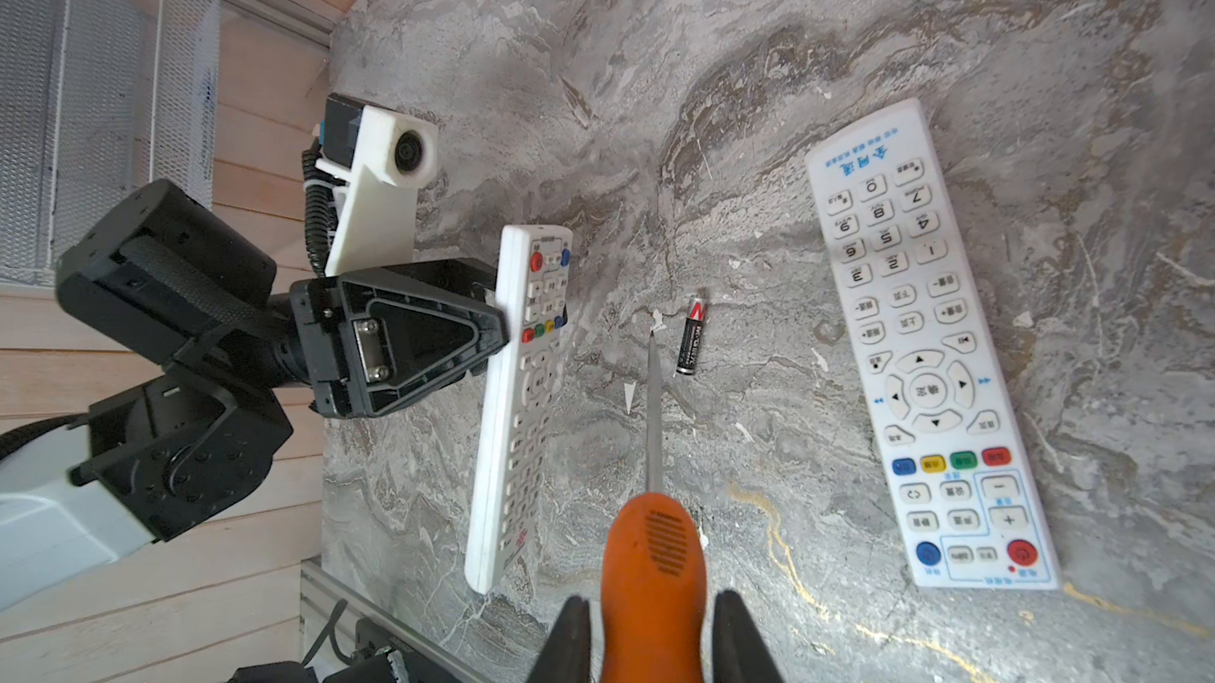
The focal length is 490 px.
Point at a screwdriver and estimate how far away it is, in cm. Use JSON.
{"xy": [653, 550], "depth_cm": 10.0}
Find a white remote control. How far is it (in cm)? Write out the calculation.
Position in the image: (519, 401)
Opposite edges: (500, 579), (540, 225)
Size in the image = √((540 − 500)² + (579 − 225)²) = 356 px
Physical size ≈ 16.3 cm
Depth = focal length × physical size ÷ size in the image = 490 × 16.3 ÷ 356 = 22.4 cm
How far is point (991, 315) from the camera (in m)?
0.196
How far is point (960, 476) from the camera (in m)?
0.185
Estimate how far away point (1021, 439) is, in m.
0.179
